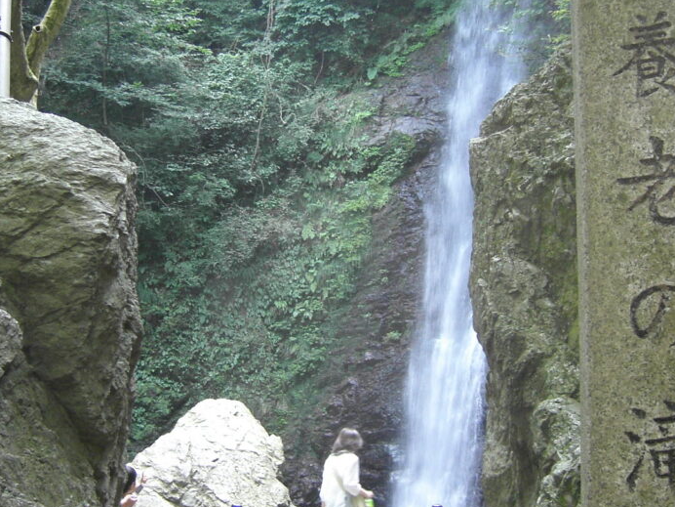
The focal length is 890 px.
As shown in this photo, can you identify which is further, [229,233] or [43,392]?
[229,233]

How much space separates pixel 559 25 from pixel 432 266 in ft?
15.9

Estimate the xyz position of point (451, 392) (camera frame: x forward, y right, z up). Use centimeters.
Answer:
(1492, 188, -229)

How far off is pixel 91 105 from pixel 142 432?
6306 mm

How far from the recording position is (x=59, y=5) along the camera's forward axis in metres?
8.31

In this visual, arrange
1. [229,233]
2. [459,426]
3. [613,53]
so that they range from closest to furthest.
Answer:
[613,53] → [459,426] → [229,233]

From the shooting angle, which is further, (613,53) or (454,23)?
(454,23)

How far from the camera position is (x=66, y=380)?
467 centimetres

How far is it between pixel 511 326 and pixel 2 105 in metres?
3.71

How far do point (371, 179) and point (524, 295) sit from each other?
36.7 ft

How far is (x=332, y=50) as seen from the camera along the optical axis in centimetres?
1949

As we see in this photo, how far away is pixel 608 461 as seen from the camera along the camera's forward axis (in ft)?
12.7

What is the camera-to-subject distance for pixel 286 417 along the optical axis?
1562 cm

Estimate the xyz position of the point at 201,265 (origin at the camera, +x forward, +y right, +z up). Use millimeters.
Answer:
(17319, -2654, -227)

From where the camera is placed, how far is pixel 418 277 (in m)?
16.5

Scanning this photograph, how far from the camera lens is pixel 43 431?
445 centimetres

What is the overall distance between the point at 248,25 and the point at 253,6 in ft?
1.99

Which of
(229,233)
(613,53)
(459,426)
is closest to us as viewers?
(613,53)

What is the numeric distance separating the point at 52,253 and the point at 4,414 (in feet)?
2.82

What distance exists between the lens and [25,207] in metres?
4.65

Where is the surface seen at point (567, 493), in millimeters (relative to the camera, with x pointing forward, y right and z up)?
(5464, 1382, -1443)

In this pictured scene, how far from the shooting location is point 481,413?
1425 cm

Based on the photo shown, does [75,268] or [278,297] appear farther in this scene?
[278,297]
